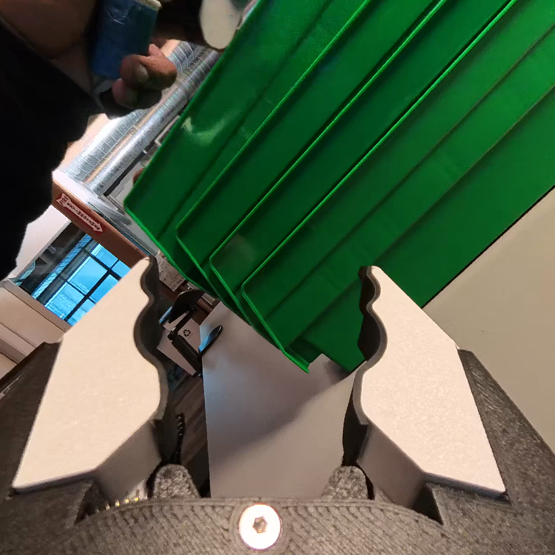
The camera sees point (488, 353) at a depth of 0.171m.
The camera sees point (517, 62) at a depth of 0.198m.
The camera sees point (109, 311) at a depth of 0.096m.
The camera sees point (168, 379) at a depth of 4.725m.
The camera sees point (466, 60) at a depth of 0.193m.
The camera sees point (242, 297) at a depth of 0.212m.
